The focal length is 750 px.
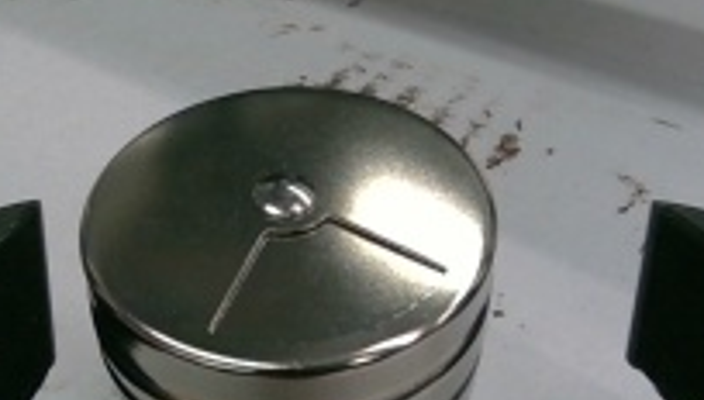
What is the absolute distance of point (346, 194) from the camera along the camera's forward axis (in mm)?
87

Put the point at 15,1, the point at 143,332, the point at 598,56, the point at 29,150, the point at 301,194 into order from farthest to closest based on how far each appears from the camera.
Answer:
the point at 15,1, the point at 598,56, the point at 29,150, the point at 301,194, the point at 143,332

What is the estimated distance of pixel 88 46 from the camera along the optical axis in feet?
0.817

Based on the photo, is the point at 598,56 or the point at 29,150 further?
the point at 598,56

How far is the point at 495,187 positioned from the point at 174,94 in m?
0.101

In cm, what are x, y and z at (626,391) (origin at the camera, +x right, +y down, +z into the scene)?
(5.3, 3.7, 15.2)

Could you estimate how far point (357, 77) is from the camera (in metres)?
0.234

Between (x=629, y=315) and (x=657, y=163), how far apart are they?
0.179 ft

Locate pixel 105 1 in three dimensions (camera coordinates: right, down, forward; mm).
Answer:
(-93, -75, 273)

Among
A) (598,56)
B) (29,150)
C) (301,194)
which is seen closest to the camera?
(301,194)

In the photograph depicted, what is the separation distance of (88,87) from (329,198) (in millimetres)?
168

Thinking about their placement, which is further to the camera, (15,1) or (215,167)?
(15,1)

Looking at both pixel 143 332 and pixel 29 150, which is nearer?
pixel 143 332

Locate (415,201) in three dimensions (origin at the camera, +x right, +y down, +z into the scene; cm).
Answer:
(0.7, 0.0, 8.6)

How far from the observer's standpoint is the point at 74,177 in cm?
19.8

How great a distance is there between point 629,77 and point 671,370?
157 millimetres

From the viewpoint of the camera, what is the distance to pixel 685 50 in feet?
0.808

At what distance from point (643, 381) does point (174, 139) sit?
0.373 feet

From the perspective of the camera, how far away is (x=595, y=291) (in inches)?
6.74

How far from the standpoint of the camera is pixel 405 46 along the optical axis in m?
0.248

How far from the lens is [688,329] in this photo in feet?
0.301

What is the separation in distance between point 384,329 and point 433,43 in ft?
0.629

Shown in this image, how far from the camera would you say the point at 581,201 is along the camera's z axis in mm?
193
